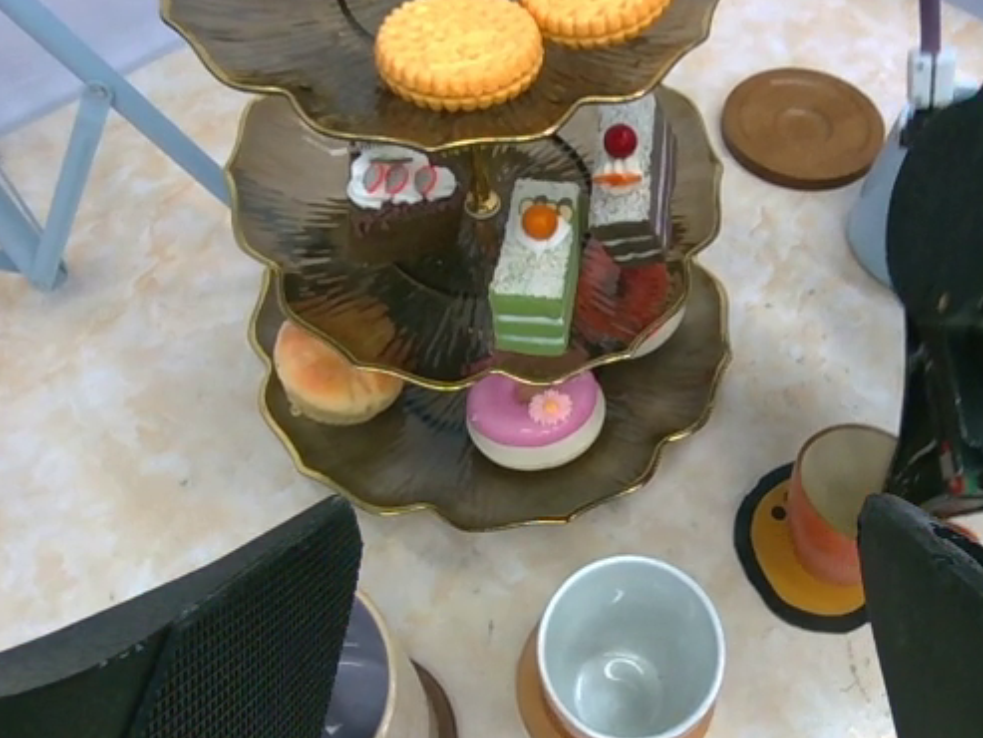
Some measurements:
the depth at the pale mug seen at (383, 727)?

About 0.264 m

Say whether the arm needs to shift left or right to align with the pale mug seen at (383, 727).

Left

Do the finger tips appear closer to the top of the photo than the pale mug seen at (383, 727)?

Yes

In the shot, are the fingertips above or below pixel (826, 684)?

Above

